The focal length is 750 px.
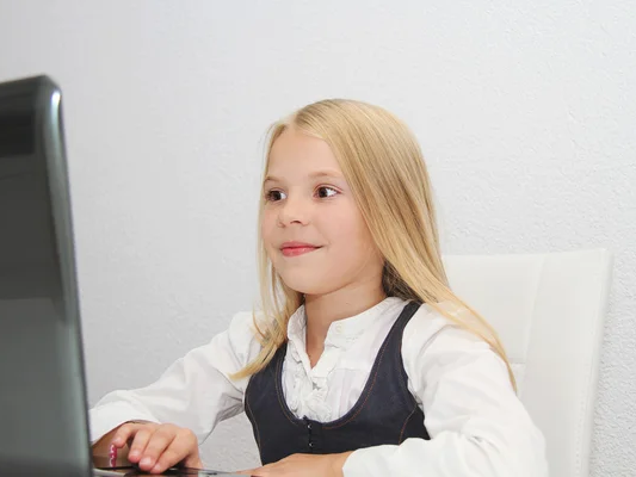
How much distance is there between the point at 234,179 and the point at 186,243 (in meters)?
0.19

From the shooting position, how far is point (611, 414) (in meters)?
1.21

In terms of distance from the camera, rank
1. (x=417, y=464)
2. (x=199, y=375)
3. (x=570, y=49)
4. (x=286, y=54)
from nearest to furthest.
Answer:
(x=417, y=464)
(x=199, y=375)
(x=570, y=49)
(x=286, y=54)

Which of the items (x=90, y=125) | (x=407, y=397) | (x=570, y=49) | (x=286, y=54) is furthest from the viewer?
(x=90, y=125)

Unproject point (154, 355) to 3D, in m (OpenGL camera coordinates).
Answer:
(-0.37, -0.27, -1.72)

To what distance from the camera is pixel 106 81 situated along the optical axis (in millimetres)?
1802

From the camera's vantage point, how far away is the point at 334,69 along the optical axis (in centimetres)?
148

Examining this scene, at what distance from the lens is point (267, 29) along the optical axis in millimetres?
1566

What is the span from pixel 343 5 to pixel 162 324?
802 millimetres

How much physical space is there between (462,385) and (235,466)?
1.01 meters

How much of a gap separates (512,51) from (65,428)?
3.66ft

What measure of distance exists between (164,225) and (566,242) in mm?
887

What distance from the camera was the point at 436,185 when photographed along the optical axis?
53.3 inches

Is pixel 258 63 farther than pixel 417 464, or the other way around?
pixel 258 63

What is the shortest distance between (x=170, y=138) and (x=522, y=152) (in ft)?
2.64

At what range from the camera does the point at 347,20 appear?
57.4 inches

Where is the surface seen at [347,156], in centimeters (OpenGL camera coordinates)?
(3, 9, -86)

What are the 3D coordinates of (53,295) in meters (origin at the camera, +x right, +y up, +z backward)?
(-0.12, -0.03, -0.33)

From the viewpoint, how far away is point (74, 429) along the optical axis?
0.35 metres

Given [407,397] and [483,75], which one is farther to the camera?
[483,75]

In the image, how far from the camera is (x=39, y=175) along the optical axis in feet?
1.08

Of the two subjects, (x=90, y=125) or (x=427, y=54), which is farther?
(x=90, y=125)

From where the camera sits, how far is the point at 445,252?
135 cm
